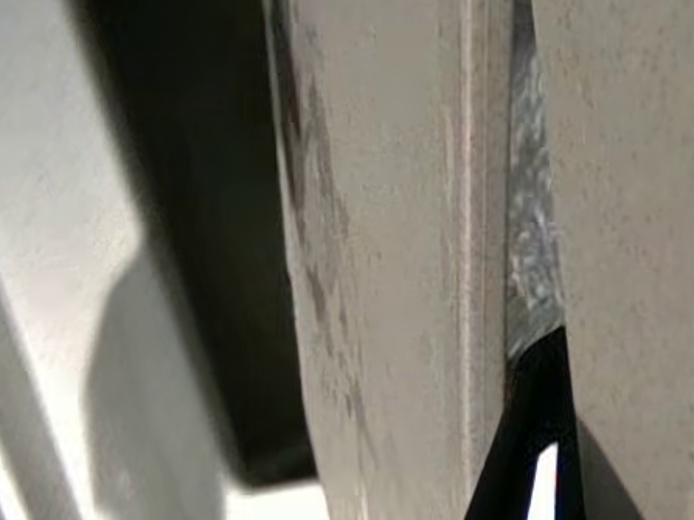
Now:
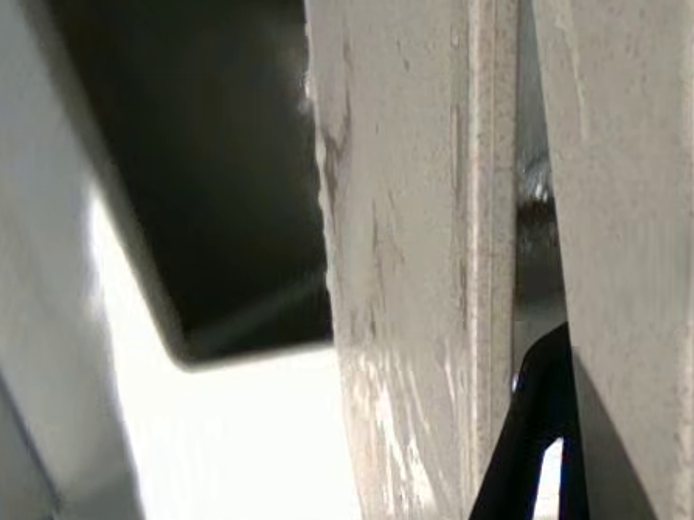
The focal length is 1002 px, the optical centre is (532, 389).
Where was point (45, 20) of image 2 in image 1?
[142, 193]
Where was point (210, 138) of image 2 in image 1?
[275, 291]
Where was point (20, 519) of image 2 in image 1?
out of view
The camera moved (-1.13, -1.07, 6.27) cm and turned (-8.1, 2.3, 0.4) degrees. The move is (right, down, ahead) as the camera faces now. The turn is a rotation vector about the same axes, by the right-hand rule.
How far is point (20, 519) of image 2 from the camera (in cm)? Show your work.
In image 1: out of view, so can't triangulate
Depth by eye ~ 64.0 cm
